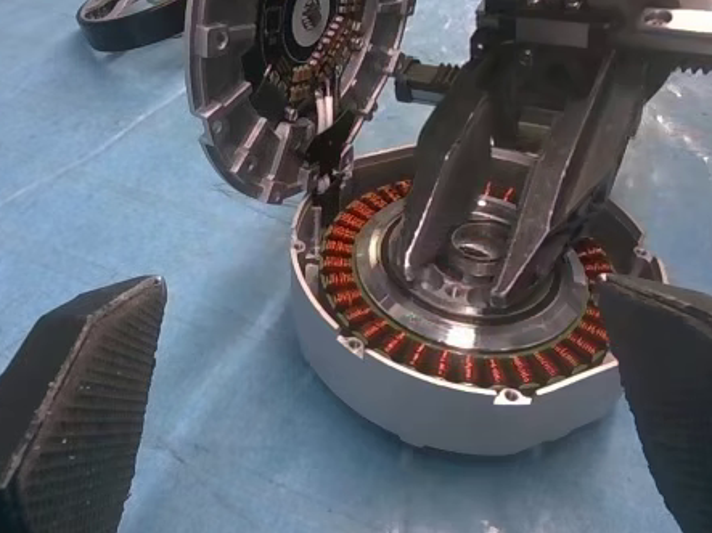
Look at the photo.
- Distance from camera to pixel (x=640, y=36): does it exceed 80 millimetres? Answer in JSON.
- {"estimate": true}
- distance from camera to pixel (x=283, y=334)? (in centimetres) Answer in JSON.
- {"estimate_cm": 18.3}
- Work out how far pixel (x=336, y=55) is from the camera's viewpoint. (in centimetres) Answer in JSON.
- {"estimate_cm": 16.0}
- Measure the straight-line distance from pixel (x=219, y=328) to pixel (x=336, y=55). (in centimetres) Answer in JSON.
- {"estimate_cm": 8.3}
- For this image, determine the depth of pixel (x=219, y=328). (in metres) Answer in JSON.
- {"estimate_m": 0.183}
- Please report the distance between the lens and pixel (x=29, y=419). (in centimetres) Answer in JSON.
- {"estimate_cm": 6.3}
